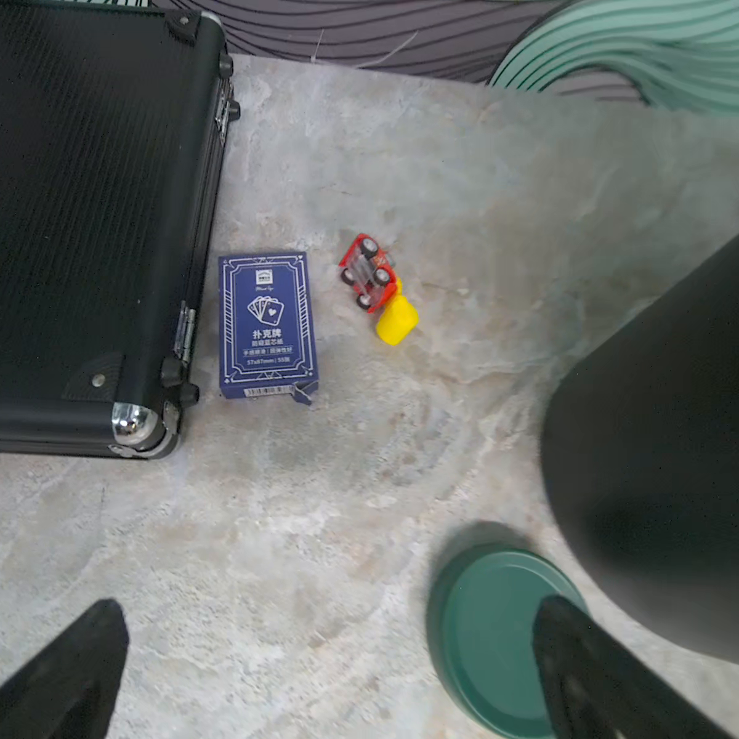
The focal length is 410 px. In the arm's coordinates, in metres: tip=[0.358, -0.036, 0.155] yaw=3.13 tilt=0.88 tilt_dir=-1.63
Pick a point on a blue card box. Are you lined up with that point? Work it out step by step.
Blue card box: at (267, 325)
Spot straight below the gripper: (317, 587)
Offset right in the image ≈ -0.033 m
Offset up in the image ≈ 0.141 m
Image right, in the arm's axes = (cos(yaw), sin(yaw)) = (cos(3.13), sin(3.13)) = (-1.000, 0.012)
Image up, in the arm's axes = (-sin(yaw), cos(yaw)) = (-0.012, -1.000)
Move = offset right * image right + offset up * image up = -0.033 * (-1.000, 0.012) + 0.141 * (-0.012, -1.000) = (0.031, -0.141) m
New position = tip + move = (0.358, -0.036) + (0.031, -0.141) = (0.389, -0.177) m
Length of the move = sqrt(0.031^2 + (-0.141)^2) = 0.144 m
Lined up (within 0.02 m)? 0.144 >= 0.02, so no
